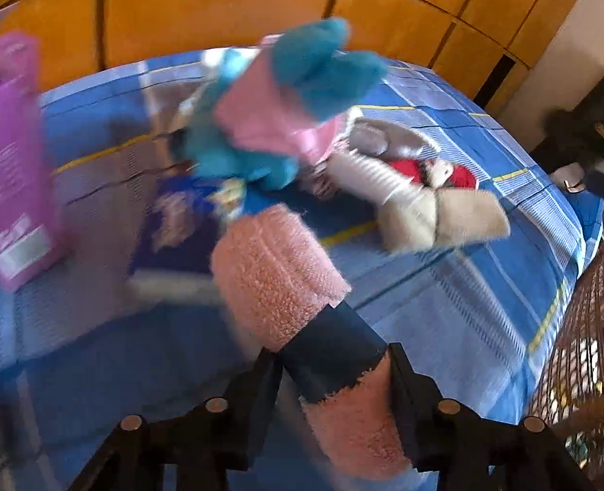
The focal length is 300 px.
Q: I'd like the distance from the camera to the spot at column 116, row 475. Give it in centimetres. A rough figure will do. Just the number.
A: 4
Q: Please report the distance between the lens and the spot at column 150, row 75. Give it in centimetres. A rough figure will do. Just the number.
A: 28
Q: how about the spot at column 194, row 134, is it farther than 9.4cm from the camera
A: yep
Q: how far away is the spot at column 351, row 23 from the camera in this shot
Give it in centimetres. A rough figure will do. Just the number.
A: 45
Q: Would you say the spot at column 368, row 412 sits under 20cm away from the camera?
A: yep
